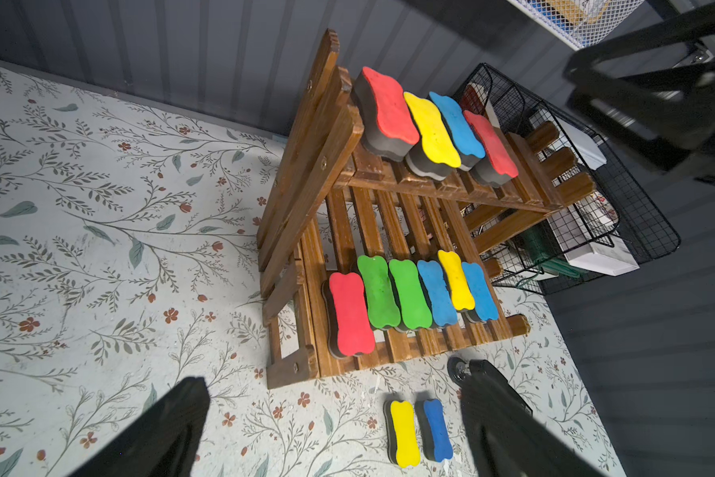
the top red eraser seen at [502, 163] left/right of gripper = right
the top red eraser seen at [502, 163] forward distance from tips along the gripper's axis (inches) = 6.6
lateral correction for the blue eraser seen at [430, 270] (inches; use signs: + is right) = +4.5
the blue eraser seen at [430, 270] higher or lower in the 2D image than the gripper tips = higher
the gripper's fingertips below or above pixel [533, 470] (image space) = above
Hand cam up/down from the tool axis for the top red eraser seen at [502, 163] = up
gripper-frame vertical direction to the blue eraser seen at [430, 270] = down
